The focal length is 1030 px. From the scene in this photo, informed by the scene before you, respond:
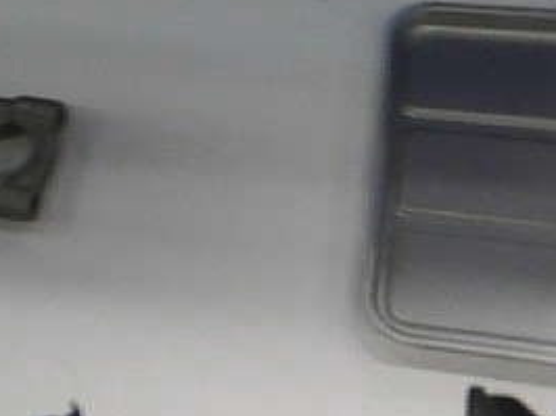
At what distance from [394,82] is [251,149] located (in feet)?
0.21

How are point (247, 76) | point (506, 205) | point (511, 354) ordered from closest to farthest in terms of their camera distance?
point (511, 354)
point (506, 205)
point (247, 76)

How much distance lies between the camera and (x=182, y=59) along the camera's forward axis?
0.43 metres

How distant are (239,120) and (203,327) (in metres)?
0.09

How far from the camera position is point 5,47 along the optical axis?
1.447 feet

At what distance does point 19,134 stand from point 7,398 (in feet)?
0.35

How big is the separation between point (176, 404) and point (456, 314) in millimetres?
105

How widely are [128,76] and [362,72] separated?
9.8 centimetres

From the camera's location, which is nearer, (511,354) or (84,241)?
(511,354)

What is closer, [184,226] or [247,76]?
[184,226]

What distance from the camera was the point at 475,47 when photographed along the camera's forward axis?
1.370ft

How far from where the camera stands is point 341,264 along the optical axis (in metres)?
0.38

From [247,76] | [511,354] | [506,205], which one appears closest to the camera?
[511,354]

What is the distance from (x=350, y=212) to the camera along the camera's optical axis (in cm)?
39.3

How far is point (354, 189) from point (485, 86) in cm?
6.8

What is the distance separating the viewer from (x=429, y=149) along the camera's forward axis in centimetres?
39.8

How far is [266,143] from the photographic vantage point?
1.343ft

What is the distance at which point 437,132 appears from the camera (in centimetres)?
40.2

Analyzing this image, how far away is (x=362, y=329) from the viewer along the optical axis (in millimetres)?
372

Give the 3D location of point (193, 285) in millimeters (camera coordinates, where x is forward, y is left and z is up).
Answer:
(385, 32, -29)

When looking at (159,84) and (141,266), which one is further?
(159,84)

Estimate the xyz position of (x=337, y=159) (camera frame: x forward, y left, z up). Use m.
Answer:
(0.403, -0.023, 0.019)

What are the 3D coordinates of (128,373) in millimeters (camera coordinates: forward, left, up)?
(372, 54, -60)
